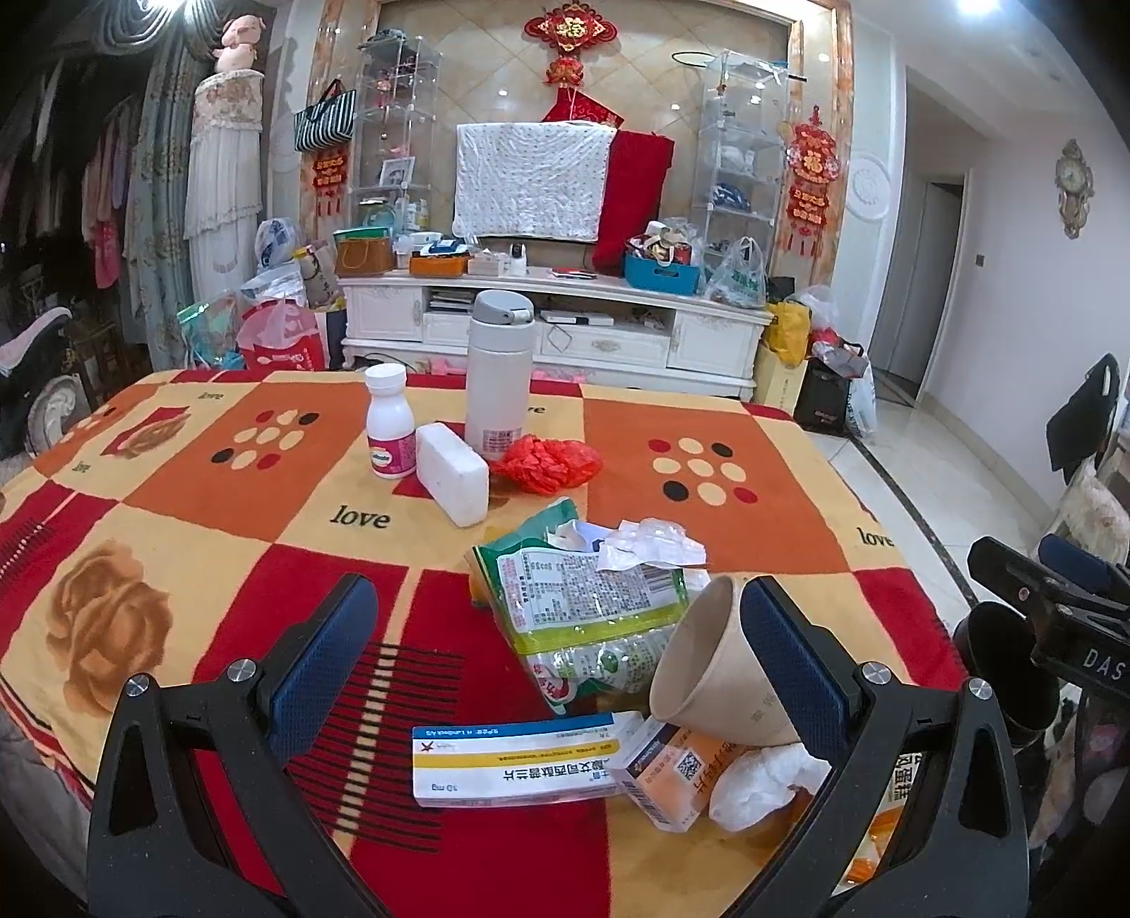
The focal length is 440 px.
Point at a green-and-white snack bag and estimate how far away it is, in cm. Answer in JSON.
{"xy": [594, 608], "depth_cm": 23.2}
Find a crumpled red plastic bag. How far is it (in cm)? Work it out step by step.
Pixel: (548, 463)
Opposite edges: (499, 460), (598, 473)
Apparent size = sqrt((598 - 499)^2 + (473 - 460)^2) = 100 px
True size ≈ 9.3 cm
Distance from the camera = focal length * true size / apparent size = 440 * 9.3 / 100 = 40.9 cm
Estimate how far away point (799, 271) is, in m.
1.793
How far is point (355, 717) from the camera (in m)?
0.203
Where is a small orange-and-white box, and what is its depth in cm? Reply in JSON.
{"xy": [675, 774], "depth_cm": 16.5}
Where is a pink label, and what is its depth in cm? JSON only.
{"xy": [393, 457], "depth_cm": 39.8}
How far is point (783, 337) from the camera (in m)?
1.636
